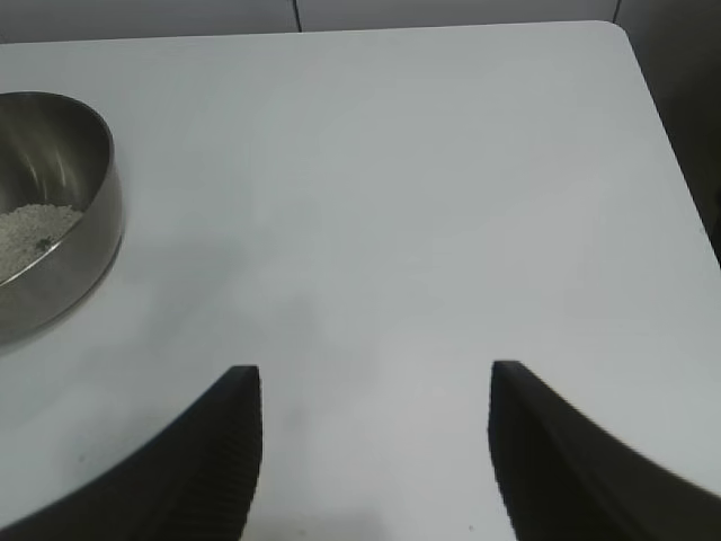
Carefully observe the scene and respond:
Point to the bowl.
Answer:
(78, 213)

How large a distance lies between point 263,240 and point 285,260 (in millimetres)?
27

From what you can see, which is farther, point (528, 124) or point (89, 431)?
point (528, 124)

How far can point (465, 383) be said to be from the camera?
342mm

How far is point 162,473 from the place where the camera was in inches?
3.10

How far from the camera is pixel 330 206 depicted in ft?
1.448

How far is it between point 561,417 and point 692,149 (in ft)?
2.402

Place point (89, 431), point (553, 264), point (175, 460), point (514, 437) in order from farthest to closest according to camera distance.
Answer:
point (553, 264)
point (89, 431)
point (514, 437)
point (175, 460)

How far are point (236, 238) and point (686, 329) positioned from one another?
306mm

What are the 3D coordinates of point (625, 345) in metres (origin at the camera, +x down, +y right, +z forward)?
(0.053, 0.160, 0.356)

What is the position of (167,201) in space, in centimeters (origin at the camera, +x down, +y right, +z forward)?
(-4.4, -15.3, 45.0)

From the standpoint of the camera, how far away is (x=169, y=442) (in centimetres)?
8.7

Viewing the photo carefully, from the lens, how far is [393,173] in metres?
0.465

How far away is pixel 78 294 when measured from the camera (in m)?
0.379

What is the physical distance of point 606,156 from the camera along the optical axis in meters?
0.470

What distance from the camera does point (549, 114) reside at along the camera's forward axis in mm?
509

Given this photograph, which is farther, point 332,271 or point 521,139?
point 521,139

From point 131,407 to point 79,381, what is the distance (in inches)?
1.56
